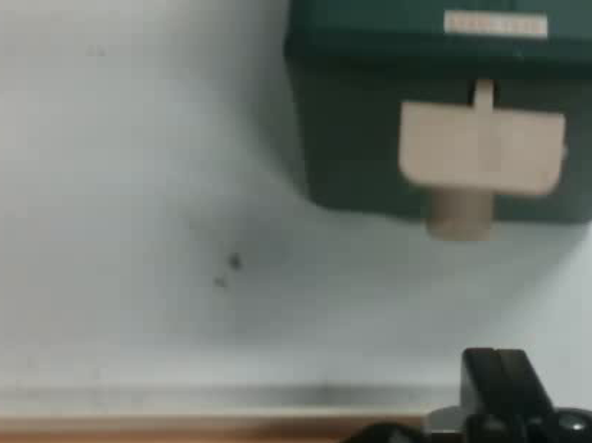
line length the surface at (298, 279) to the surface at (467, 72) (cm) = 16.0
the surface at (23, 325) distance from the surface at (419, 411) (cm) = 17.9
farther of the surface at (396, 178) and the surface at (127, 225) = surface at (127, 225)
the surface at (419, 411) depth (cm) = 36.8
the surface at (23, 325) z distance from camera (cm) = 39.8
